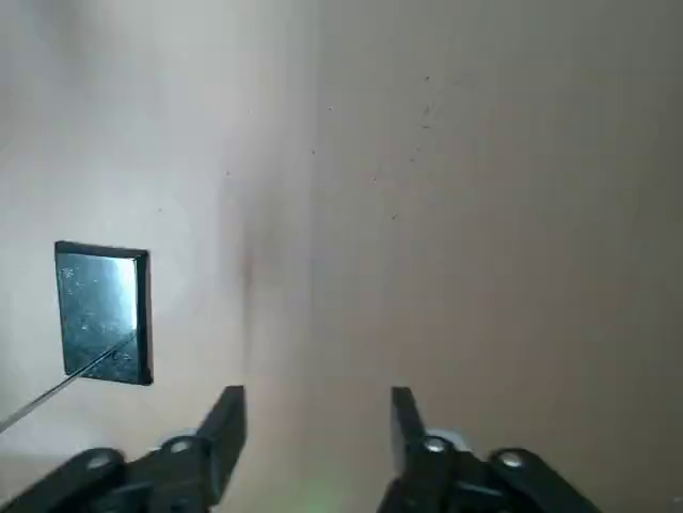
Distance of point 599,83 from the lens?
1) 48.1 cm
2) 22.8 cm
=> 1
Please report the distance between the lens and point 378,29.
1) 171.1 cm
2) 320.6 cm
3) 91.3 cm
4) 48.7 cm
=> 4
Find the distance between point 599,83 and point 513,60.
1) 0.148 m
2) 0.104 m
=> 2
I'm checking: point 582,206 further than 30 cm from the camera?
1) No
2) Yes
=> 2
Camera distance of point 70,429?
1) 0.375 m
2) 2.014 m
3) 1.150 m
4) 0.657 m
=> 4
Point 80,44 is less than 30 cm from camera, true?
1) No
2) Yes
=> 1
